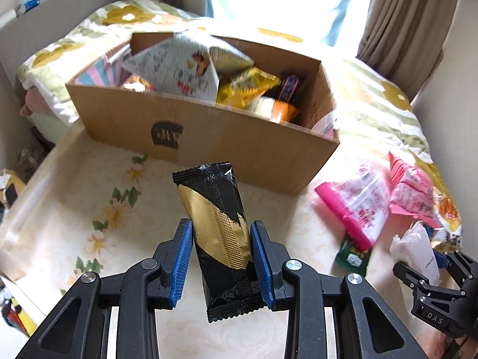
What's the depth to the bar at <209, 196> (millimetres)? 115
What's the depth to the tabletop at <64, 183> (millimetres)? 221
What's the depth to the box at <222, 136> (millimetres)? 184
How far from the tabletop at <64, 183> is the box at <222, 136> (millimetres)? 221
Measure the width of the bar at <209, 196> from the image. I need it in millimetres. 30
